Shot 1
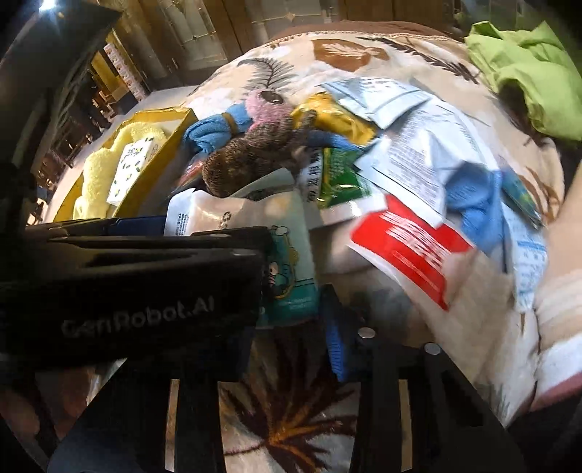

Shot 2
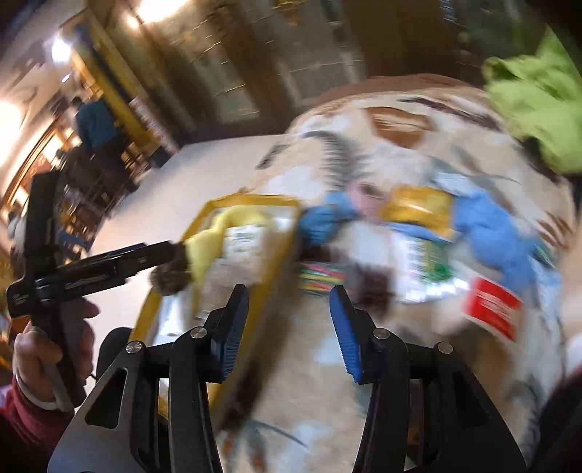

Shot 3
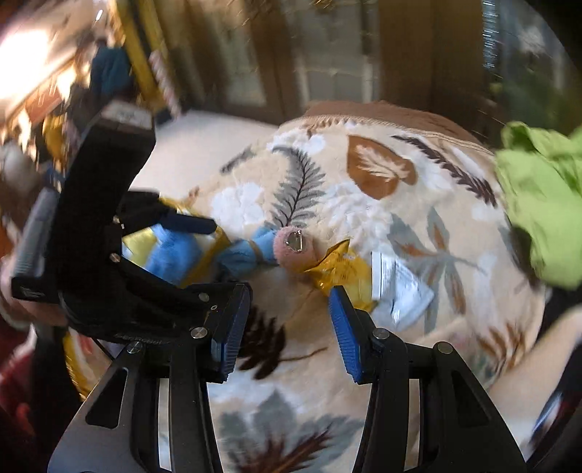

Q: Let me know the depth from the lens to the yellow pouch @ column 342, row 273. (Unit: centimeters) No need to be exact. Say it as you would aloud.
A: nineteen centimetres
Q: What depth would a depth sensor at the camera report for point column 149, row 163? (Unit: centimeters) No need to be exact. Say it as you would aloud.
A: one hundred forty-six centimetres
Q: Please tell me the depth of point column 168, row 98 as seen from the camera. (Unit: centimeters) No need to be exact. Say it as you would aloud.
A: one hundred eighty-three centimetres
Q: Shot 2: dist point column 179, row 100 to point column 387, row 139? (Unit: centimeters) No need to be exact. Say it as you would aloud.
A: two hundred eleven centimetres
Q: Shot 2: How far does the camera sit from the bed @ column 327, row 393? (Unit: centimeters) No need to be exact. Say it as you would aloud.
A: seventeen centimetres
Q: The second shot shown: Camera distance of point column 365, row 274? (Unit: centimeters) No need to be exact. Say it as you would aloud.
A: twenty-two centimetres
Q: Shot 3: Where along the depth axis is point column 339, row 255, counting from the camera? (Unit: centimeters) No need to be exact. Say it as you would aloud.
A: twenty centimetres
